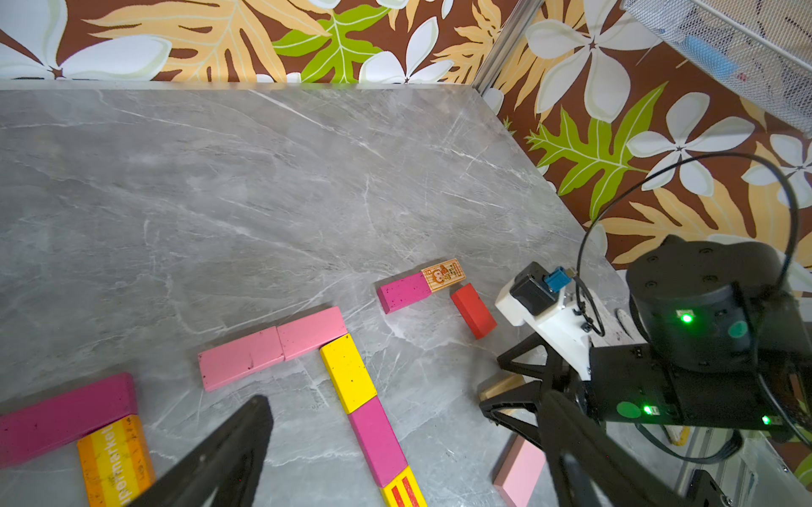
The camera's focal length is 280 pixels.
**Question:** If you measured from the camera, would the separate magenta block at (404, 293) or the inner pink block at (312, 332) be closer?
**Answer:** The inner pink block

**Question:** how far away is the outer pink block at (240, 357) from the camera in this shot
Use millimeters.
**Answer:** 239mm

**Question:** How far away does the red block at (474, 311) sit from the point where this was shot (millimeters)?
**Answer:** 355mm

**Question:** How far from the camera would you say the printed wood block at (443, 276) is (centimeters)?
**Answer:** 36.1cm

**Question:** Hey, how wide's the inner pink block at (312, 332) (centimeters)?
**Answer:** 3.1cm

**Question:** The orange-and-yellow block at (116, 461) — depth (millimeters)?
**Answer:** 187mm

